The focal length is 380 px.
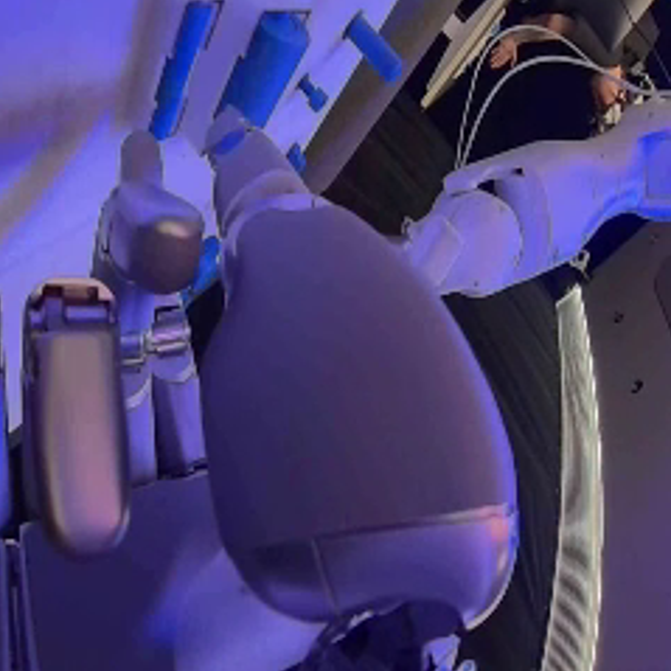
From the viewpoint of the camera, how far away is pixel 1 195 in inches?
3.47

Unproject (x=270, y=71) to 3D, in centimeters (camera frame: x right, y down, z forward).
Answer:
(-2.2, -8.4, 13.5)

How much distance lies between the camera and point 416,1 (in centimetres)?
35.6

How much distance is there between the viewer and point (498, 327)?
2122 mm

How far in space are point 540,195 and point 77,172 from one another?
1.346 ft

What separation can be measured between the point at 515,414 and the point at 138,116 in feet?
7.132

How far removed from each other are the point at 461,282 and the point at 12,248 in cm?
38.2

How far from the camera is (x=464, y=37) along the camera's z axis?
1375 millimetres

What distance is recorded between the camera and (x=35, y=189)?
102mm

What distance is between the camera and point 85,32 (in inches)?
3.02

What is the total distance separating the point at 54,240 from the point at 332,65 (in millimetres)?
235

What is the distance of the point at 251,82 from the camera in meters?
0.136

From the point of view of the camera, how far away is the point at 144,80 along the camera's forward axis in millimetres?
114

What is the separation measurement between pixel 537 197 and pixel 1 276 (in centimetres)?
44.6

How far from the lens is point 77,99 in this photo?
0.092m

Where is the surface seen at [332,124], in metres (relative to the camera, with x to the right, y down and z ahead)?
(0.004, -0.209, 0.449)

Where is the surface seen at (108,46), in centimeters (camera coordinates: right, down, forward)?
(-6.8, -7.3, 8.8)
